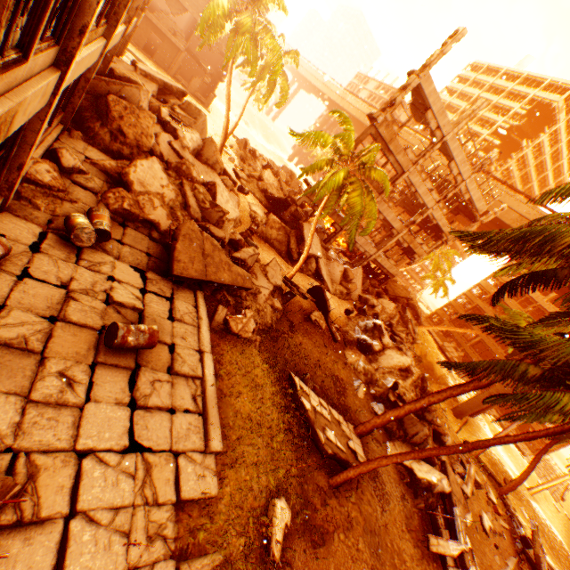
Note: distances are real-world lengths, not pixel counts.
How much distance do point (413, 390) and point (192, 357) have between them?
14.5 m

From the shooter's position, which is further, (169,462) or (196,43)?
(196,43)

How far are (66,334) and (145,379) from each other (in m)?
1.78

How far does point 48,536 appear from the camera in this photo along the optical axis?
12.8 ft

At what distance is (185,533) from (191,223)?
8.09 m

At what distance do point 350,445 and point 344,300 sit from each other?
555 inches

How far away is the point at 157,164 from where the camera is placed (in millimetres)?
10789

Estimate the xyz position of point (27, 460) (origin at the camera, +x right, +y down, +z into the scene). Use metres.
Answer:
(-3.77, 2.56, 4.16)

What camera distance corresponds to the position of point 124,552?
4277 mm

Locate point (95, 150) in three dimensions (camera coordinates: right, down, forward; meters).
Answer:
(-6.82, -4.83, 10.27)

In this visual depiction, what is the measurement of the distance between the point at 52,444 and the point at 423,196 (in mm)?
25614

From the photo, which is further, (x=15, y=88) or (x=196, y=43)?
(x=196, y=43)

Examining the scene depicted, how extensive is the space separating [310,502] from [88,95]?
1581 centimetres

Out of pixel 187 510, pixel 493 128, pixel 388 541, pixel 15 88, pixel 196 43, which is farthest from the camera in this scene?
pixel 493 128

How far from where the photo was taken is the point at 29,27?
3.51 metres

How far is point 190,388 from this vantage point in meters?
6.95

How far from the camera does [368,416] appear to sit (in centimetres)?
1385

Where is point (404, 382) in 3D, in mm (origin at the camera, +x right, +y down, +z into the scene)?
(7067, 5753, 16812)

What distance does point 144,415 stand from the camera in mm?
5801

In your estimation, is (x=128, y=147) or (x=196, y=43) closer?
(x=128, y=147)

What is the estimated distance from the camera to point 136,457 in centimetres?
520

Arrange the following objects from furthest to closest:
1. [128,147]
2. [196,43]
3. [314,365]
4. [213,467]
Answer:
1. [196,43]
2. [314,365]
3. [128,147]
4. [213,467]

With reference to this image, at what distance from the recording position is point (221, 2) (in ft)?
56.6
